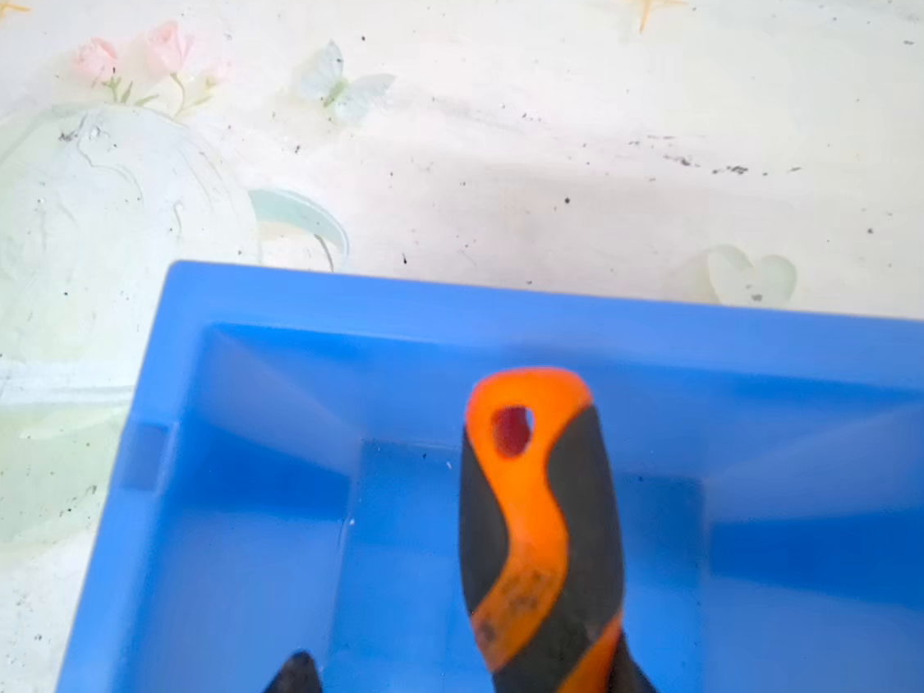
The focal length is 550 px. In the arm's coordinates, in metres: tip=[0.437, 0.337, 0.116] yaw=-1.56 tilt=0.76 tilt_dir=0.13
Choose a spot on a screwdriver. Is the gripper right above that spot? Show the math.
Screwdriver: at (536, 555)
Spot straight below the gripper: (486, 604)
Offset right in the image ≈ 0.014 m
Offset up in the image ≈ 0.019 m
Image right, in the arm's axes = (cos(yaw), sin(yaw)) = (cos(-1.56), sin(-1.56)) = (0.011, -1.000)
Image up, in the arm's axes = (-sin(yaw), cos(yaw)) = (1.000, 0.011)
Move = offset right × image right + offset up × image up = 0.014 × (0.011, -1.000) + 0.019 × (1.000, 0.011) = (0.019, -0.014) m
New position = tip + move = (0.437, 0.337) + (0.019, -0.014) = (0.456, 0.323) m
Length of the move = √(0.019² + (-0.014)²) = 0.024 m
Lined up (within 0.02 m)? 0.024 ≥ 0.02, so no
